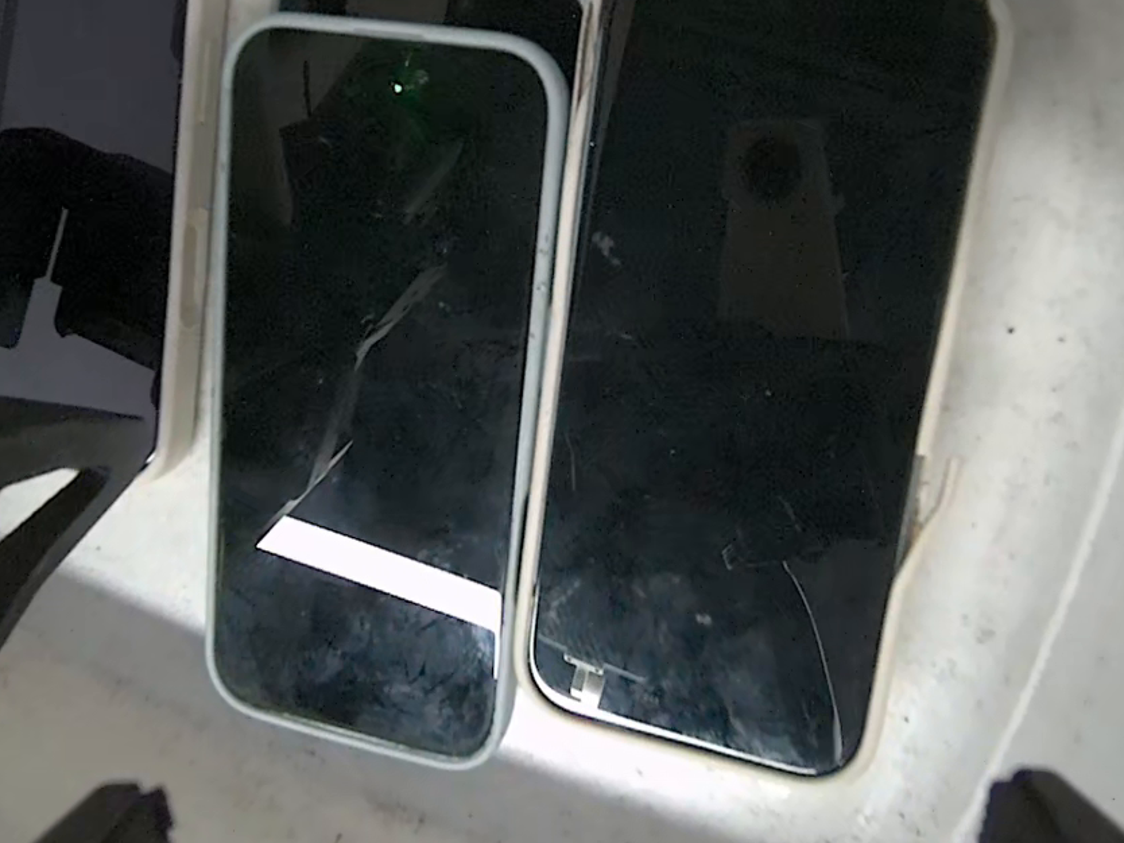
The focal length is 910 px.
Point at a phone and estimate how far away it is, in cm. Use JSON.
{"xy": [387, 128], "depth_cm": 19.2}
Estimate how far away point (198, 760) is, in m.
0.24
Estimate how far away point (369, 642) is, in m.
0.21
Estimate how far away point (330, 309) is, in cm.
20.2
